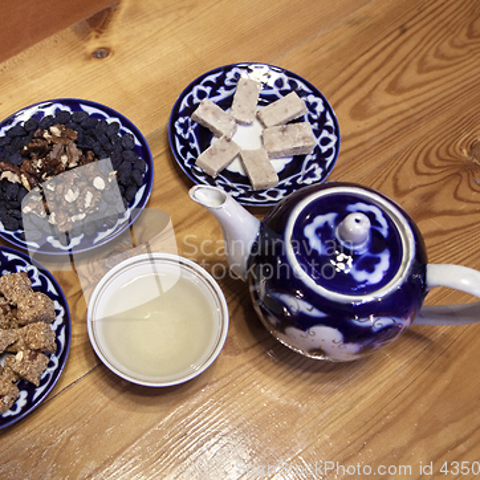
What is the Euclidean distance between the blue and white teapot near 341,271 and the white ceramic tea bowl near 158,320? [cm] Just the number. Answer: 15.8
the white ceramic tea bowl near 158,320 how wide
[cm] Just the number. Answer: 11.2
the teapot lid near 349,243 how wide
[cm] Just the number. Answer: 8.6
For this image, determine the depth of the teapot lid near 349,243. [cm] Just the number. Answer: 42.8
